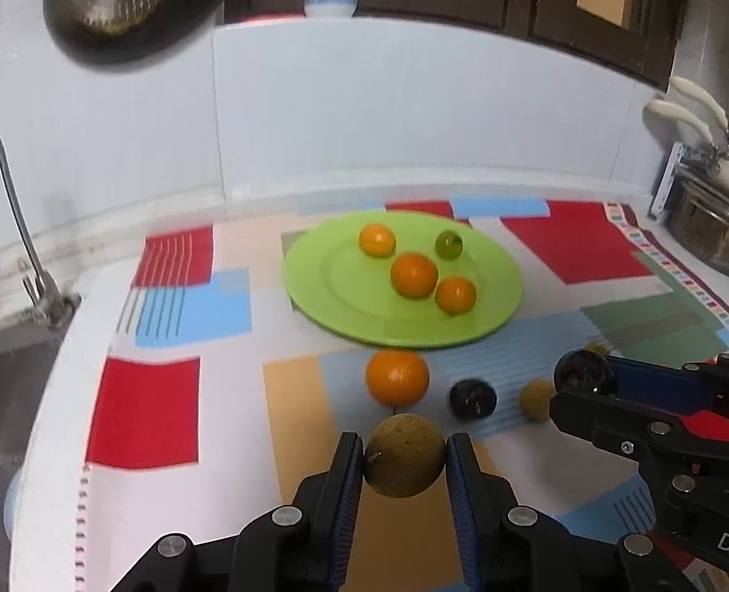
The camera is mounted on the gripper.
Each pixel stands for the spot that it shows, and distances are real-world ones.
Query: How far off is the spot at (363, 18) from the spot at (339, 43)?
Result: 3.9 centimeters
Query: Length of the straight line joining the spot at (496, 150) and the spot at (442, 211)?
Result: 12.1 centimeters
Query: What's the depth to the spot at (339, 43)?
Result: 35.3 centimeters
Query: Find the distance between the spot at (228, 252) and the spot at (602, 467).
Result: 39.7 centimeters
